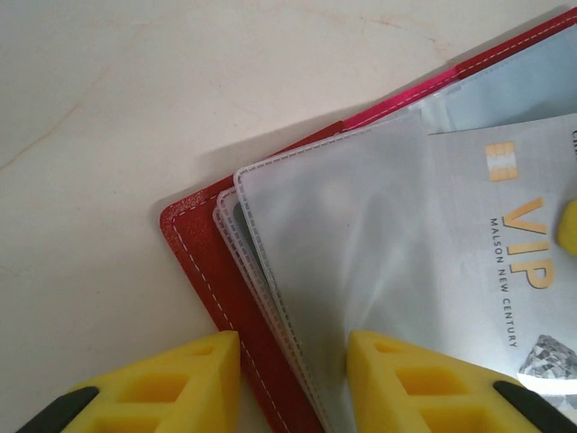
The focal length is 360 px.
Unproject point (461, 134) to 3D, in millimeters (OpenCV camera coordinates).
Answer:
(51, -24, 104)

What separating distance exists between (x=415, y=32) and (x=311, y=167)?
0.202 ft

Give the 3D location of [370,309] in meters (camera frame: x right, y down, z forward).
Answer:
(0.022, 0.025, 0.095)

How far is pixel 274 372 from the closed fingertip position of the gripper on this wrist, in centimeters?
0.9

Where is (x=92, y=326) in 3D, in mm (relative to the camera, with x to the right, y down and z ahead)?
(-49, 27, 87)

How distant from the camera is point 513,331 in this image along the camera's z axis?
4.05 inches

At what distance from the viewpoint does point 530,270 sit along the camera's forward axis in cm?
10.3

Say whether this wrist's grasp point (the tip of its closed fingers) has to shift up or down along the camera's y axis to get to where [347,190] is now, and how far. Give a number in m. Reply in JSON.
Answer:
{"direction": "up", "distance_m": 0.041}

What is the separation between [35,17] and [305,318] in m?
0.10

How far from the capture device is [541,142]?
104 millimetres

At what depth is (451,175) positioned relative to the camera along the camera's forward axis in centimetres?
10.3

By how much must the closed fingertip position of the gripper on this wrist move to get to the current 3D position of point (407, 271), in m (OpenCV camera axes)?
(0.031, -0.019, 0.005)

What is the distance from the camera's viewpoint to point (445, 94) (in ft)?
0.36

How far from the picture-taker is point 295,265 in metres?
0.09

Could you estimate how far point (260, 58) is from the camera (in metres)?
0.10

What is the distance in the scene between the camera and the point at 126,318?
0.09 m

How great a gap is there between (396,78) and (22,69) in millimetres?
102

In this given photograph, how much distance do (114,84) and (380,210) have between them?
0.08 meters

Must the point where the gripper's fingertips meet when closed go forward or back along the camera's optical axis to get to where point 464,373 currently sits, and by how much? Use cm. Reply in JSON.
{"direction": "back", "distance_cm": 2.8}

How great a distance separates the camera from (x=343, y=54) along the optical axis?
106mm

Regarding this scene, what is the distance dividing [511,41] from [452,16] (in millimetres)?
23

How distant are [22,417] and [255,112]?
0.10m
